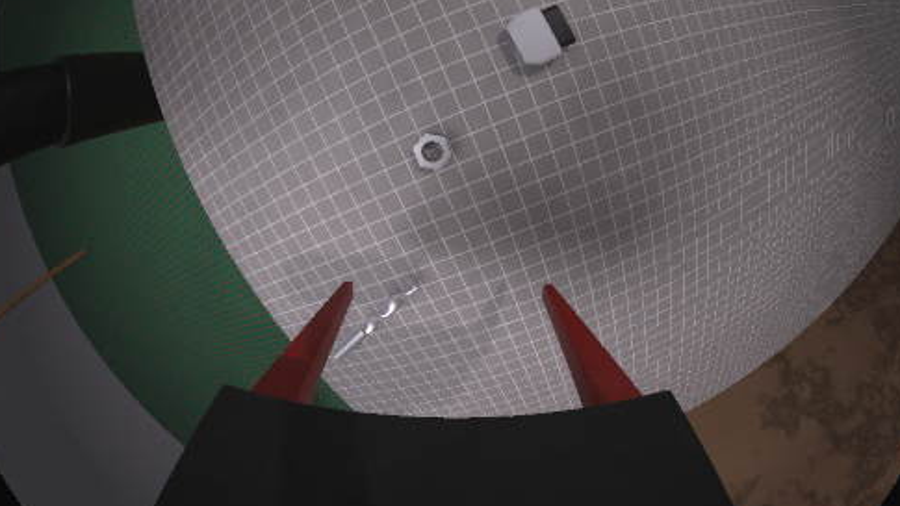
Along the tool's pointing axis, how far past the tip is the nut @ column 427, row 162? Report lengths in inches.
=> 1.3
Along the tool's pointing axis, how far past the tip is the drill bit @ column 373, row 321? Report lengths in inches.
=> 1.5
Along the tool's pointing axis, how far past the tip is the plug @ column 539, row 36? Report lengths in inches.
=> 1.1
